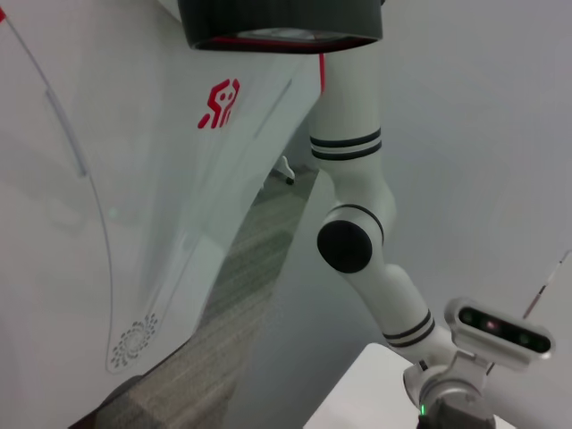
**Which is closer to the camera if you compare the spot at pixel (307, 311) and the spot at pixel (106, 341)?**
spot at pixel (106, 341)

**Can you tell if the spot at pixel (88, 176) is more than 30 cm away from the camera?**
nope

**how far away is the spot at pixel (88, 176) from the spot at pixel (307, 311)
I need it in cm. Leave out the unit.**
80.8

